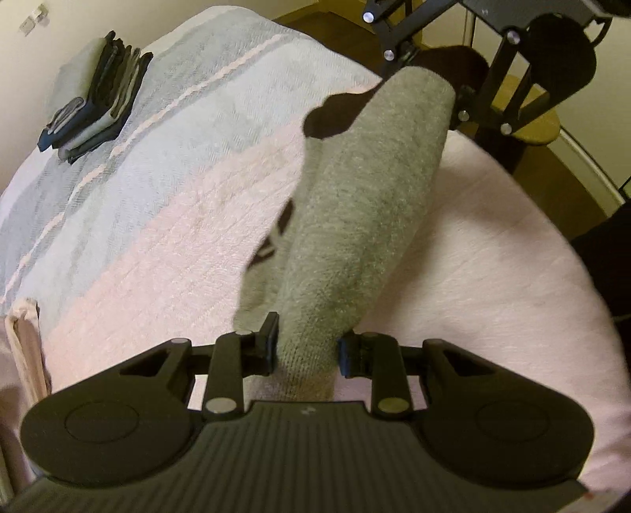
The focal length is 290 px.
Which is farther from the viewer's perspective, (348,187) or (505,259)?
(505,259)

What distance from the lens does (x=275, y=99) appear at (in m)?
0.40

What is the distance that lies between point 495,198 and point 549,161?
1191 mm

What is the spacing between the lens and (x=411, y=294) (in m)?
0.29

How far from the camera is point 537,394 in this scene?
2.22 inches

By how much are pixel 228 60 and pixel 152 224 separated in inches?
13.76

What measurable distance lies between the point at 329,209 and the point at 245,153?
0.953 ft

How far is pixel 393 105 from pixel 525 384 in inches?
5.65

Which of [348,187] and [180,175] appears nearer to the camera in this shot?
[348,187]

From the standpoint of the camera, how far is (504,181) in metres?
0.30

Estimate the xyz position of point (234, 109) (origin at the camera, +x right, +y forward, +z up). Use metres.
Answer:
(-0.126, 0.412, 0.236)

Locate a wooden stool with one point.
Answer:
(540, 122)

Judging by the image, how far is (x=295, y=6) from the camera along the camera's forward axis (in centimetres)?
129.8

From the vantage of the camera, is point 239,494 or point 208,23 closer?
point 239,494

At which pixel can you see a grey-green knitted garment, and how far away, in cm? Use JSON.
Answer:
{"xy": [367, 205], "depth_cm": 13.3}

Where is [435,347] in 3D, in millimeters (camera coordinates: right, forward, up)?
(40, 90, -29)

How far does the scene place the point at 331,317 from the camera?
0.407 ft

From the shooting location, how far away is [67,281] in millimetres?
395

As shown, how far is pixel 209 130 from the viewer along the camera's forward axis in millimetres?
409
